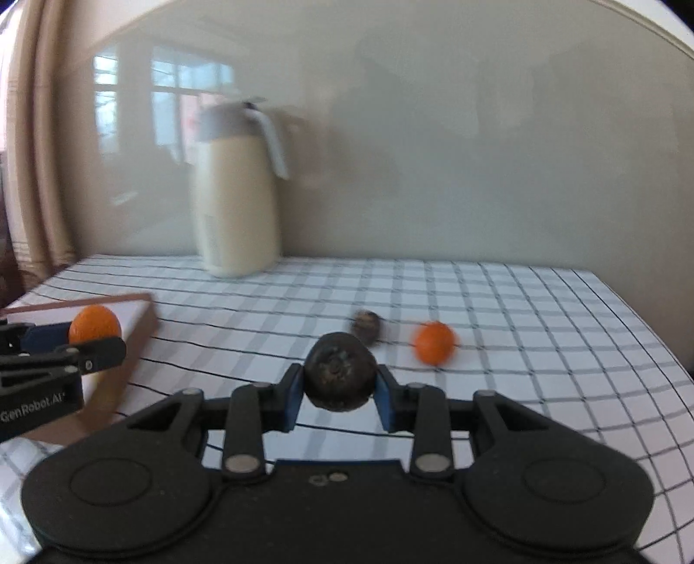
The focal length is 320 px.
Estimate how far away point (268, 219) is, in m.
0.49
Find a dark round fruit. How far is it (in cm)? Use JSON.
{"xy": [338, 367], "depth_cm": 13.3}
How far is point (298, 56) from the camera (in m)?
0.43
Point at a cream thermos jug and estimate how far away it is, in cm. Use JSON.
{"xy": [239, 147], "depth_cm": 42.1}
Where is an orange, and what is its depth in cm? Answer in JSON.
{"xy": [434, 339], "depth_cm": 28.6}
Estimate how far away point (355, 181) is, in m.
0.51
